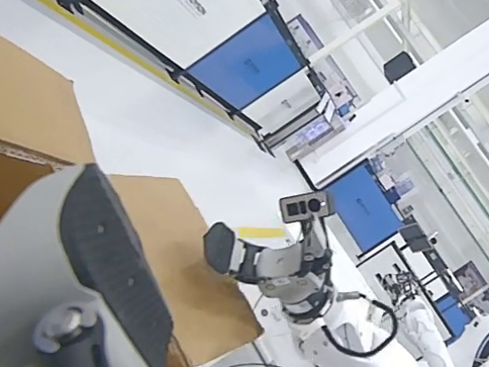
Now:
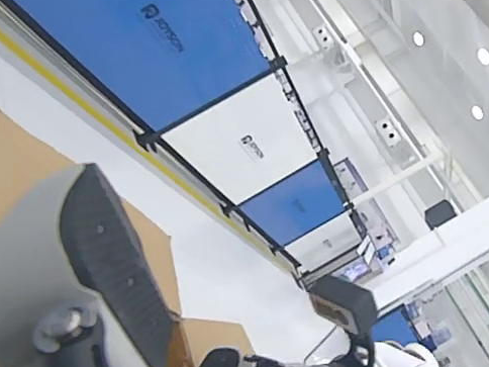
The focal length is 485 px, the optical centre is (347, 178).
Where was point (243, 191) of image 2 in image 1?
[189, 53]
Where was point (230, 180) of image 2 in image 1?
[172, 41]
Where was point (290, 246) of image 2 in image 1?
[247, 109]
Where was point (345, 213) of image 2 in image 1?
[301, 72]
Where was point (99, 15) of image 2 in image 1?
out of view
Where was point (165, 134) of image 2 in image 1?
out of view
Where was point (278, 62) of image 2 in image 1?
out of view
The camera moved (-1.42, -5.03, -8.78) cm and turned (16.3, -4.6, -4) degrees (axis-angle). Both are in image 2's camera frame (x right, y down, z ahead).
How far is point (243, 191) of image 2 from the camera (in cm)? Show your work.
Same point in image 1: (189, 53)
Lens distortion: small
Without the rotation = (189, 53) rotated by (-16.3, 4.6, 4) degrees = (240, 186)
Disparity in y = 186 - 191 = -5 px, too small to triangulate
Estimated depth: about 459.6 cm
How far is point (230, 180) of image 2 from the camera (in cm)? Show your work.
Same point in image 1: (172, 41)
Lens distortion: small
Without the rotation = (172, 41) rotated by (-16.3, 4.6, 4) degrees = (226, 174)
Disparity in y = 174 - 180 = -6 px, too small to triangulate
Estimated depth: about 434.5 cm
